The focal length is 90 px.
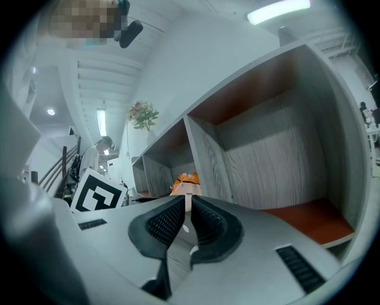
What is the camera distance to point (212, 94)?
0.136m

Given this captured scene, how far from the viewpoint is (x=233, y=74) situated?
0.106m

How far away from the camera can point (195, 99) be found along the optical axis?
333mm

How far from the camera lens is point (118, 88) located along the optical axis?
1321 mm

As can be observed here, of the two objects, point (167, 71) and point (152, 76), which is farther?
point (152, 76)

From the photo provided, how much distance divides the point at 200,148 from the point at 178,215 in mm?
122

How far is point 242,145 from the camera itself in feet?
0.723

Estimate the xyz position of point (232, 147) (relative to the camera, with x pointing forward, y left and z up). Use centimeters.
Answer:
(23.9, -12.0, 1.4)

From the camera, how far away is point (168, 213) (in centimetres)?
7.2

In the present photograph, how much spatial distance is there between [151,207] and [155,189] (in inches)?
14.23

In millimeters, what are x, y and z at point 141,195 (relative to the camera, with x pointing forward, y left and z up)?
(474, 288, -261)

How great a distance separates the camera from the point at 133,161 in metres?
0.623

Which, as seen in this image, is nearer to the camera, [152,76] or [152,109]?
[152,109]

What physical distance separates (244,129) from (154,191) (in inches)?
16.64

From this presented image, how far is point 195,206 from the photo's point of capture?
0.094 meters

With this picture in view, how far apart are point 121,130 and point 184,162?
290.6cm

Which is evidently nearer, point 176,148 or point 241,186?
point 241,186
